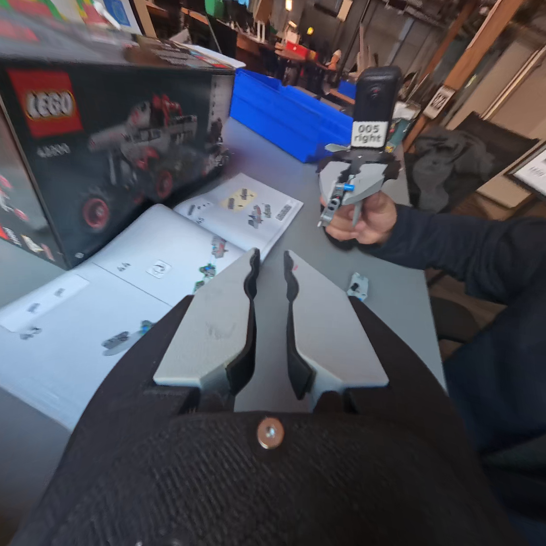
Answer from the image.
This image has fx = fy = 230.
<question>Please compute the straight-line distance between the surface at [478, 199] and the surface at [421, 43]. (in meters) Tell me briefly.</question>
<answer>The distance of the surface at [478, 199] from the surface at [421, 43] is about 3.671 metres.</answer>
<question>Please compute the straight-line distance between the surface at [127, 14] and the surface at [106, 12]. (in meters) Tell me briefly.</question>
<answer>The distance of the surface at [127, 14] from the surface at [106, 12] is about 0.048 metres.</answer>
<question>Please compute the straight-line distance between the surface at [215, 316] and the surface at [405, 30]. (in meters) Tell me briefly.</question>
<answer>The distance of the surface at [215, 316] from the surface at [405, 30] is about 7.556 metres.</answer>
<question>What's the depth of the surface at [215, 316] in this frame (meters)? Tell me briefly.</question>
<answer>The surface at [215, 316] has a depth from the camera of 0.084 metres.</answer>
